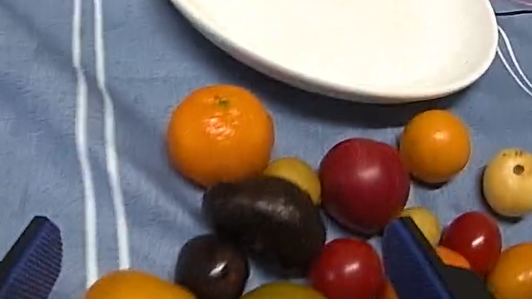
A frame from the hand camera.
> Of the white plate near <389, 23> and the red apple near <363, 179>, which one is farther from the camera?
the white plate
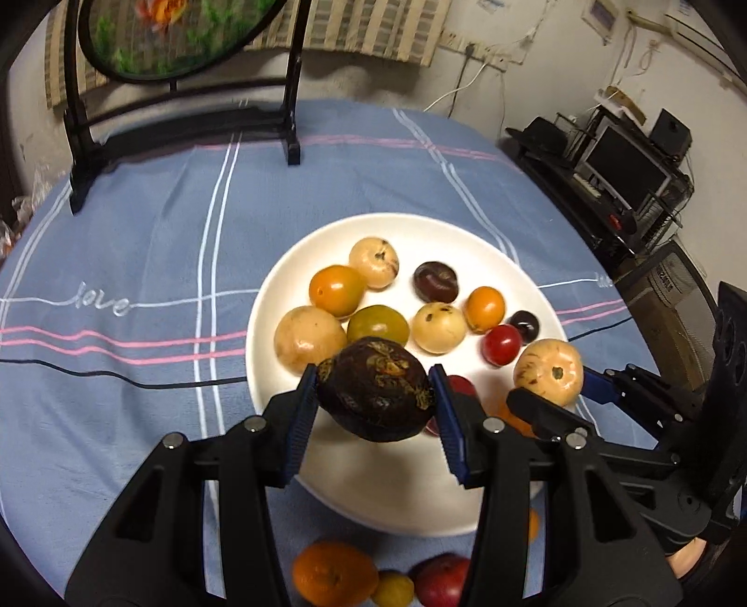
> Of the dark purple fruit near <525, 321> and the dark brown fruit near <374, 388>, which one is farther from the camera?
the dark purple fruit
